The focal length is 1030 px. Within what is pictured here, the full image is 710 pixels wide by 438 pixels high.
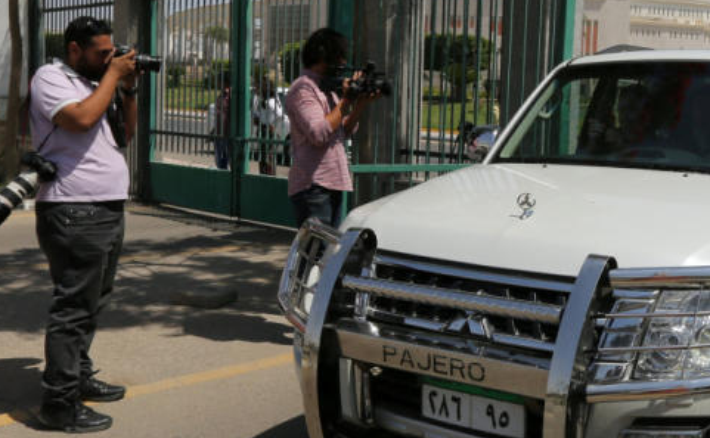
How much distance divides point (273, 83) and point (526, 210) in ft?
27.7

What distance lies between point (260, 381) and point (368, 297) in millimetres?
2566

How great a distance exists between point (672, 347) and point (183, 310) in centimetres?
533

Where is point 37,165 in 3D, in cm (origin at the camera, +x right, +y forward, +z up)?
(-143, 481, 24)

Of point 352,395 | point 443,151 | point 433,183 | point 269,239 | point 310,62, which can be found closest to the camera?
point 352,395

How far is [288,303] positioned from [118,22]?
427 inches

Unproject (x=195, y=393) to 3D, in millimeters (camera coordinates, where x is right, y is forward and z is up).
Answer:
(-877, 5725, -964)

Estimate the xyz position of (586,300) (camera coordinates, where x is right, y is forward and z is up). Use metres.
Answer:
(0.68, 2.97, -0.24)

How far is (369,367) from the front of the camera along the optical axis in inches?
139

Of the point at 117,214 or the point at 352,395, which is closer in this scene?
the point at 352,395

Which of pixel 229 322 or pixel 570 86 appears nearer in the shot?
pixel 570 86

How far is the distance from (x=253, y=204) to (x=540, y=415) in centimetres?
928

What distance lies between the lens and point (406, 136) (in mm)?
8723

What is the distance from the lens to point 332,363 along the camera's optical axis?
3524 millimetres

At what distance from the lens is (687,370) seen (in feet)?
9.80

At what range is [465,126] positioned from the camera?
8.15m

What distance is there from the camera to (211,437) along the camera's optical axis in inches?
196

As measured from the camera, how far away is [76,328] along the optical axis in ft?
16.5

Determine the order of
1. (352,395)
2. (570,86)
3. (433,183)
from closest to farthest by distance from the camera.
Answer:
(352,395), (433,183), (570,86)

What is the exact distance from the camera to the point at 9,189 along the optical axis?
492 centimetres

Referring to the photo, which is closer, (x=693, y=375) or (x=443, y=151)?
(x=693, y=375)

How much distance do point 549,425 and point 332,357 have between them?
33.5 inches

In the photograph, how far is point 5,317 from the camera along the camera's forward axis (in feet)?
24.4
